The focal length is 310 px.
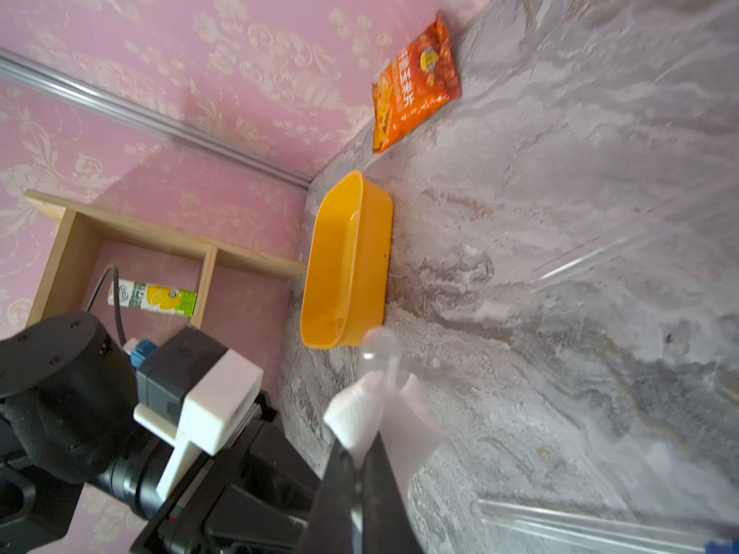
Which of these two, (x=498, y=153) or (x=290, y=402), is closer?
(x=498, y=153)

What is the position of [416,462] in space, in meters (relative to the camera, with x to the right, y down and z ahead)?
(0.015, 0.055, 0.100)

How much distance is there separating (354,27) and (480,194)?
32.6cm

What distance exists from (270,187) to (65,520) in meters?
0.770

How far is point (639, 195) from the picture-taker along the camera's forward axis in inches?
8.51

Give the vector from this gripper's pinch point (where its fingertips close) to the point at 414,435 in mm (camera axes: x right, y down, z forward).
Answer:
(19, -3, 3)

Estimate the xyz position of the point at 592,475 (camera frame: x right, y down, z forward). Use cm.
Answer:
(14.1, 11.7, 20.7)

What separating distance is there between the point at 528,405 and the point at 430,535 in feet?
0.516

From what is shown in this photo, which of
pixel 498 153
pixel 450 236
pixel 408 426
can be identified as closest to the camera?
pixel 408 426

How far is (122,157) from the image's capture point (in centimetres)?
67.0

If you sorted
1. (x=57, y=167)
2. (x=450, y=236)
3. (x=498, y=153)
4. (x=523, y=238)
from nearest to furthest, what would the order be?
(x=523, y=238) < (x=498, y=153) < (x=450, y=236) < (x=57, y=167)

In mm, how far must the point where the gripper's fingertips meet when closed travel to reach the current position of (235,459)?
125

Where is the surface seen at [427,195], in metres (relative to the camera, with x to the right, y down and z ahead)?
(0.073, -0.099, 0.406)

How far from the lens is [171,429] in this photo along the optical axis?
0.474 feet

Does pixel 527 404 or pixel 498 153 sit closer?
pixel 527 404

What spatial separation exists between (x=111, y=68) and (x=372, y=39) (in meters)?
0.526

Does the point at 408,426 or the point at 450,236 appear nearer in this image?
the point at 408,426

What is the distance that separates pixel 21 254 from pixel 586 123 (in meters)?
0.909

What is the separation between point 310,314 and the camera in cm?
51.4

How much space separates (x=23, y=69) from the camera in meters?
0.571

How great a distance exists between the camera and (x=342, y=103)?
0.607 m

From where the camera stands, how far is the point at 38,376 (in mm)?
154

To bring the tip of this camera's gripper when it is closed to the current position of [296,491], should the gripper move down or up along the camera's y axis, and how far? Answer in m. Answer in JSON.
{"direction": "down", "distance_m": 0.072}

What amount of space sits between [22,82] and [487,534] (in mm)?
1025

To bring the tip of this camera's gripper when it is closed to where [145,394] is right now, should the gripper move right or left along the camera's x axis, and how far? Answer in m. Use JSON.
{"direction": "left", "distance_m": 0.100}

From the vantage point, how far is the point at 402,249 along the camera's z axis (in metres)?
0.428

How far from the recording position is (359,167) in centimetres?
60.6
